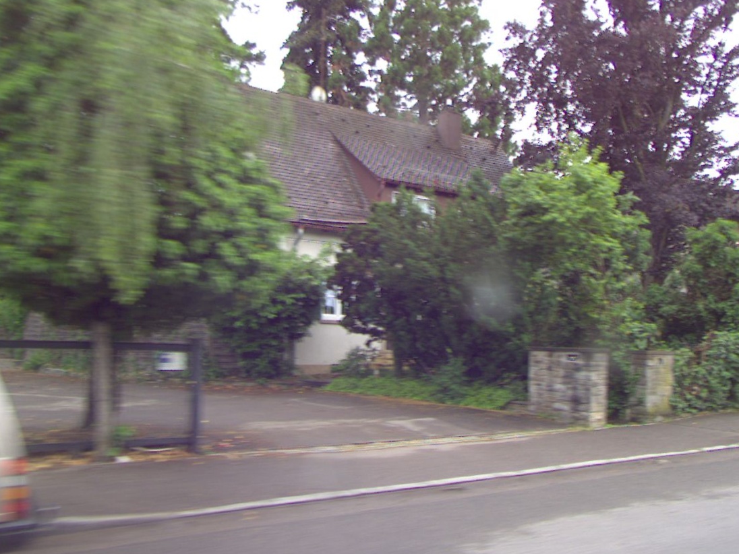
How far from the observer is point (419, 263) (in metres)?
13.4

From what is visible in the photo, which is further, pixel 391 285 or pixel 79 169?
pixel 391 285

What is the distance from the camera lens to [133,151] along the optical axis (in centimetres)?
630

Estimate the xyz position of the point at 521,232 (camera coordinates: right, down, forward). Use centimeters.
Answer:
(305, -83, 1357)

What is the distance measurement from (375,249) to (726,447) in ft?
27.7

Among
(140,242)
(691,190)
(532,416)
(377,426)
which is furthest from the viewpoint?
(691,190)

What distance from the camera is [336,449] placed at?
8871 mm

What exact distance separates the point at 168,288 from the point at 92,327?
5.62 feet

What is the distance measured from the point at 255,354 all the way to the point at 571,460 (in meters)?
11.4

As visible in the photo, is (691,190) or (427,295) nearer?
(427,295)

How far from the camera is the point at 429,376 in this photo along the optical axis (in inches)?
578

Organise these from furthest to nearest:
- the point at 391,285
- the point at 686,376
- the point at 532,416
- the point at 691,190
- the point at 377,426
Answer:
the point at 691,190
the point at 391,285
the point at 686,376
the point at 532,416
the point at 377,426

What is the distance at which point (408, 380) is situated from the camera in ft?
50.9

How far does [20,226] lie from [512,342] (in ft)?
31.7

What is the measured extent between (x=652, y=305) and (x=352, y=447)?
33.1ft

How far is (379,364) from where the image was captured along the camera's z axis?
1760 cm

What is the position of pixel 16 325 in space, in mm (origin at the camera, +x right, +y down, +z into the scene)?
(-13380, 1766, 24695)

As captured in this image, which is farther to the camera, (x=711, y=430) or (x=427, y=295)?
(x=427, y=295)

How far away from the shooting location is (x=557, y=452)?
894 centimetres

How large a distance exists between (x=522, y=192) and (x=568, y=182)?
86cm

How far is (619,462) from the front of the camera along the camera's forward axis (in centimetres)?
861

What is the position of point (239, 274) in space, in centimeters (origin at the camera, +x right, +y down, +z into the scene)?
(-158, -3, 797)

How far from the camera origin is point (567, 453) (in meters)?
8.92
